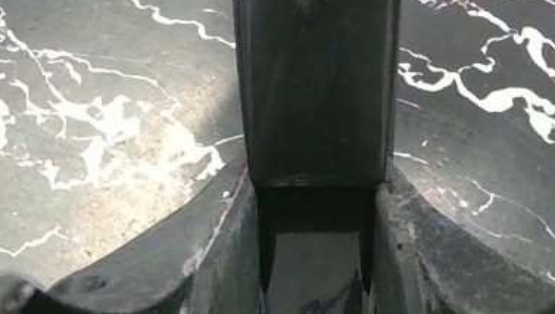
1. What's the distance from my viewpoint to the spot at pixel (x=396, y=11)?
10.1cm
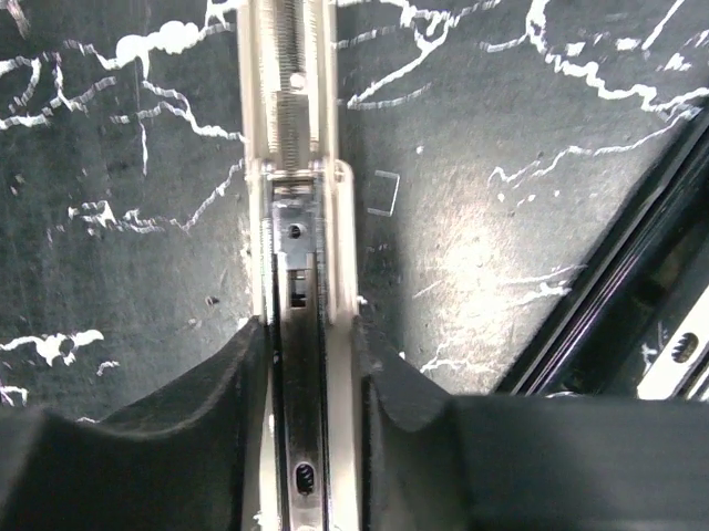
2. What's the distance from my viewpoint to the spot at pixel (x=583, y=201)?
15.1cm
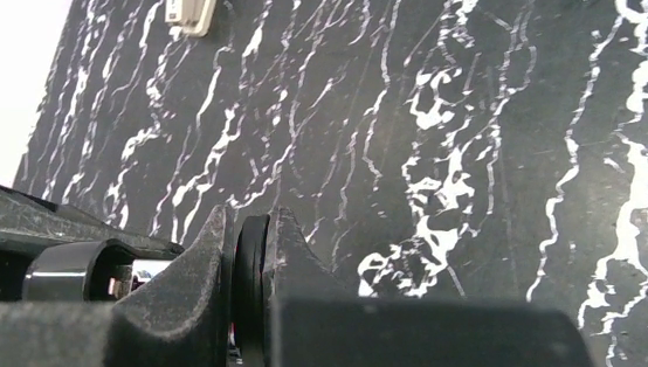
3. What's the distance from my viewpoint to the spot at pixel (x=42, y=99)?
67.5cm
